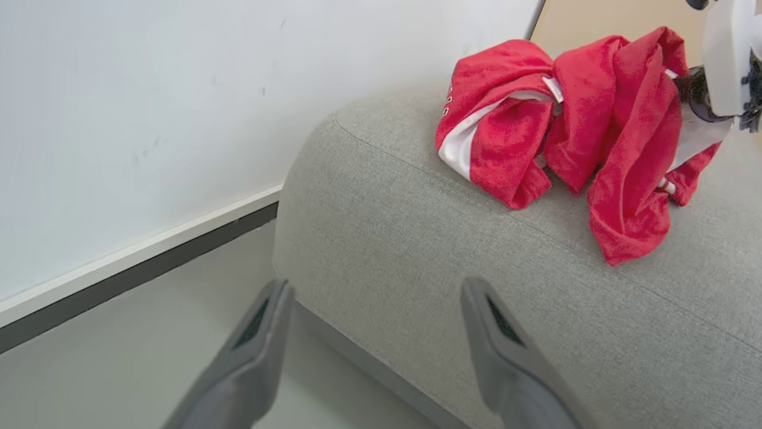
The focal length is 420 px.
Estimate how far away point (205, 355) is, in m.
0.550
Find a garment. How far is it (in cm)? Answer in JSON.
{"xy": [584, 109], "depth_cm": 33.5}
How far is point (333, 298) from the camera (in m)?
0.469
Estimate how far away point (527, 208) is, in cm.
35.6
